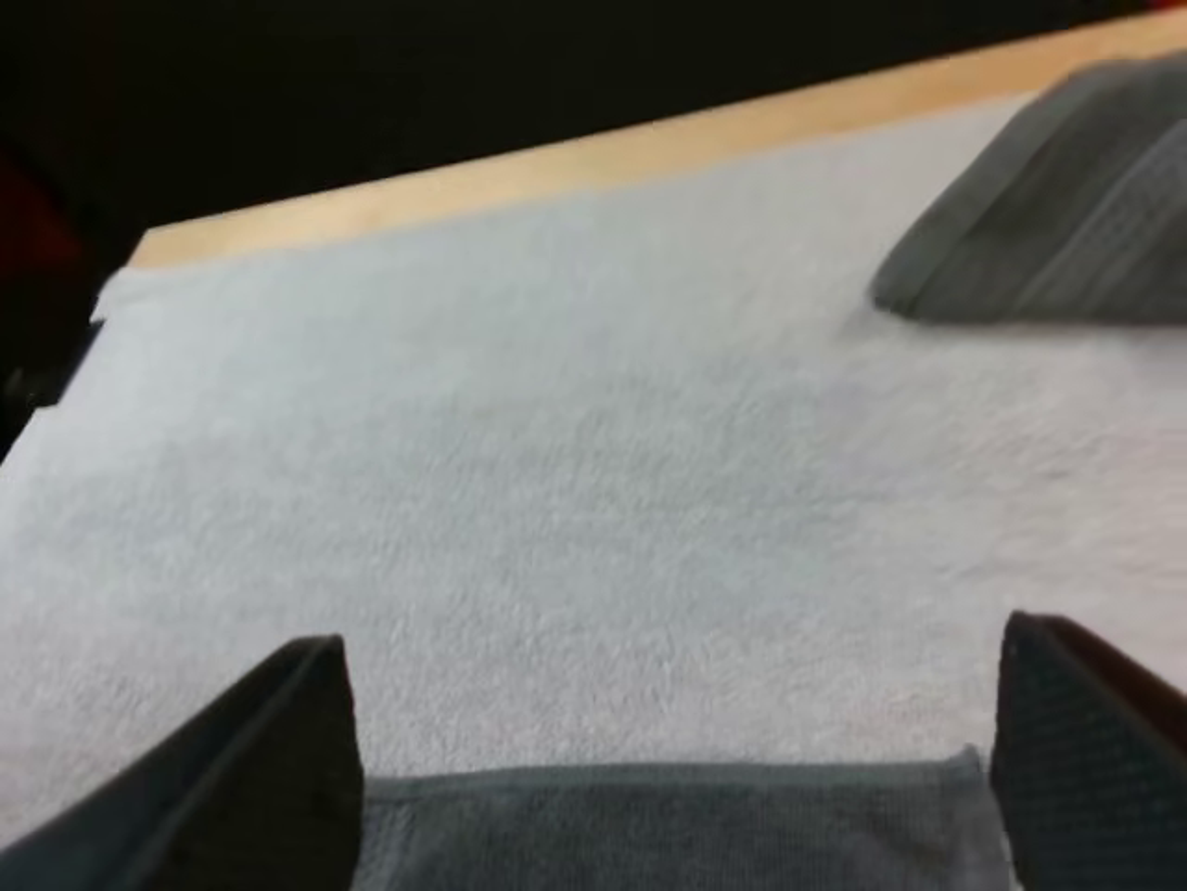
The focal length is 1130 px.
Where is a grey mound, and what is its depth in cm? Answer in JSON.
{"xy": [1067, 206], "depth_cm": 40.4}
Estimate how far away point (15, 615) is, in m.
0.62
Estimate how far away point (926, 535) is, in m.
0.40
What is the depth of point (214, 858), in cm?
7.8
